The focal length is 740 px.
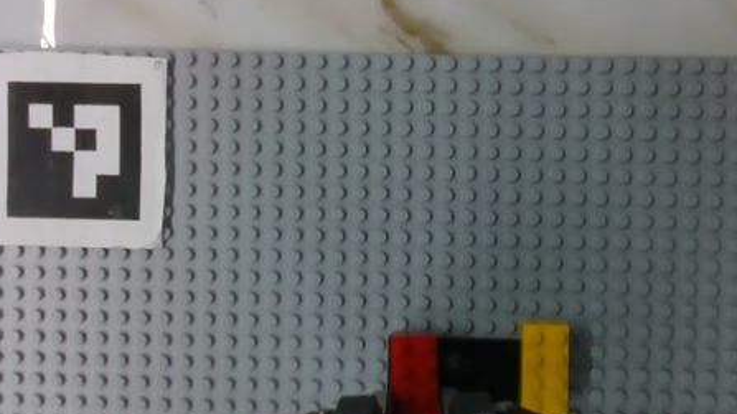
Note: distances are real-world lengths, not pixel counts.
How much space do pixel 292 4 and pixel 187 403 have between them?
152mm

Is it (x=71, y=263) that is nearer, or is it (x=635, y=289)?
(x=635, y=289)

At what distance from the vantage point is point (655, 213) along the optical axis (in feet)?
0.860

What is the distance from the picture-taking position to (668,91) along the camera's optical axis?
260 mm

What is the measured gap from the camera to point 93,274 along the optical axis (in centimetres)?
28.6

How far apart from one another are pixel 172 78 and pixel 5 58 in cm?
6.3

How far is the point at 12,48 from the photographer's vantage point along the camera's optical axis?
0.951 ft

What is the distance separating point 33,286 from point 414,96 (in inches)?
6.27

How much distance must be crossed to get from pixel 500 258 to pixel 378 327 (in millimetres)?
51

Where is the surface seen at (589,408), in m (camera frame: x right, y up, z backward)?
(0.080, -0.073, -0.267)

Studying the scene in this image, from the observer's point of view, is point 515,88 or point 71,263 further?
point 71,263

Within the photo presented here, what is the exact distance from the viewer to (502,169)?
0.269m

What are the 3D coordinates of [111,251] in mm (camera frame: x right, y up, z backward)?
(-95, -16, -287)

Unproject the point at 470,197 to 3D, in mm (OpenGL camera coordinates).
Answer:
(37, 4, -269)

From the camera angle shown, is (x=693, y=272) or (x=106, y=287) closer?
(x=693, y=272)

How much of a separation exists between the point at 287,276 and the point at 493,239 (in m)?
0.077

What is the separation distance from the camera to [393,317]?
0.275m

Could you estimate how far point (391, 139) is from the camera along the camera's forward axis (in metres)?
0.273

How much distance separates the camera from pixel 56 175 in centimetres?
28.7

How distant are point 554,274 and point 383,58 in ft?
0.330

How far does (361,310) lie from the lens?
0.276 meters
